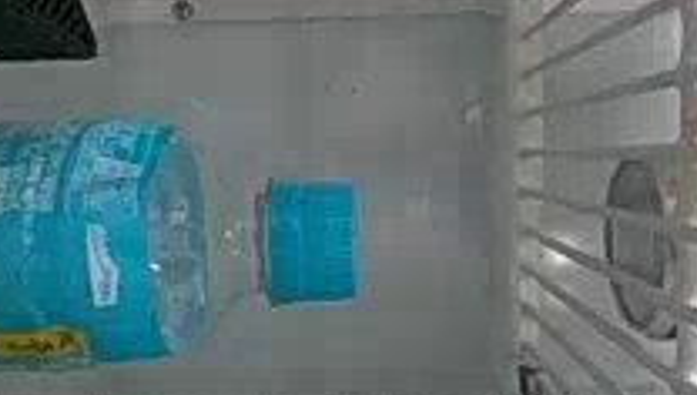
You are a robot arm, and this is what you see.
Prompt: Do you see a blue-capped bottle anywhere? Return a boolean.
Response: true

